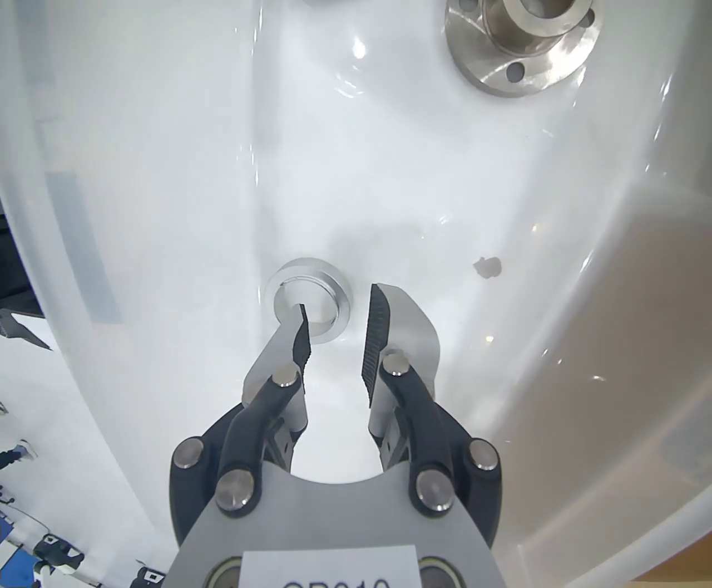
Tell me the distance from the camera to the flange near (523, 57).
[a] 2cm [b] 3cm [c] 9cm [d] 5cm
Answer:
c
Give me the depth of the spot at (130, 289).
[a] 28cm [b] 44cm [c] 69cm [d] 18cm
Answer:
d
Please estimate how far the spot at (558, 196) lies from the flange near (523, 57).
[a] 6cm [b] 3cm
Answer:
a
Depth ordering question: the spot at (134, 313) in front of the spot at (311, 104) relative to the camera?
[a] No [b] Yes
Answer:
a
